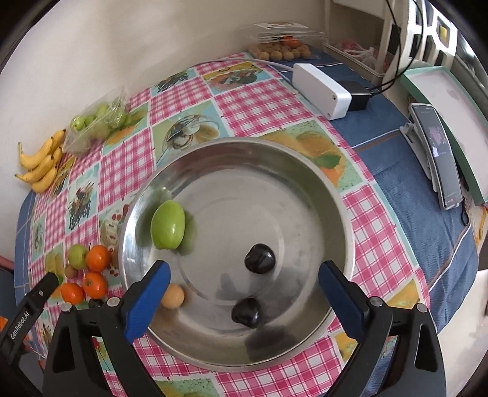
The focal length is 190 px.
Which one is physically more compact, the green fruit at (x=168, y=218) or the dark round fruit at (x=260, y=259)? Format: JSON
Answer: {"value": "dark round fruit"}
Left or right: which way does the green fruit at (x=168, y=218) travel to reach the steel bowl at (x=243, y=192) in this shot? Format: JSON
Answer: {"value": "right"}
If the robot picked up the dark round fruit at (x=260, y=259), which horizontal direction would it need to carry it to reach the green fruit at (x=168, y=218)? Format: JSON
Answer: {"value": "left"}
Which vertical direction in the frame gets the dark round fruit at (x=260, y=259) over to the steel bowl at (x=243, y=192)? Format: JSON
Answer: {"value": "up"}
